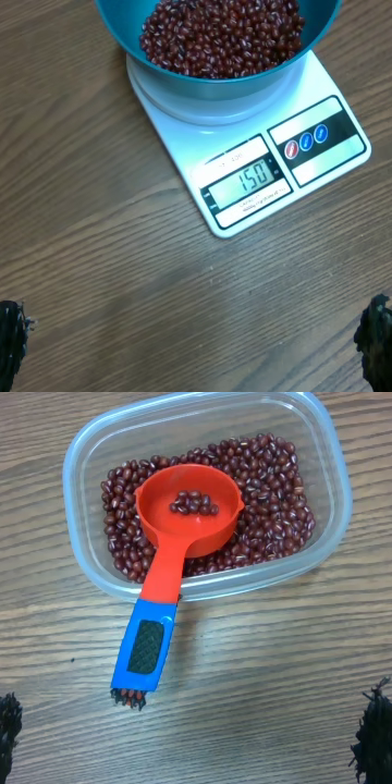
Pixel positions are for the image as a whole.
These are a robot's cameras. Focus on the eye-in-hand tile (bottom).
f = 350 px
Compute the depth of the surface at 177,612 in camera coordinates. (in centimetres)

26 centimetres

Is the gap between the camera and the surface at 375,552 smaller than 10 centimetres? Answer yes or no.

no

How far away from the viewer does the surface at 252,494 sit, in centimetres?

24 centimetres

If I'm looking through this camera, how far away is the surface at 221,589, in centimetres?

19 centimetres

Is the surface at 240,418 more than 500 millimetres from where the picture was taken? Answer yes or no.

no

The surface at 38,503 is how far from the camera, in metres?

0.28 metres

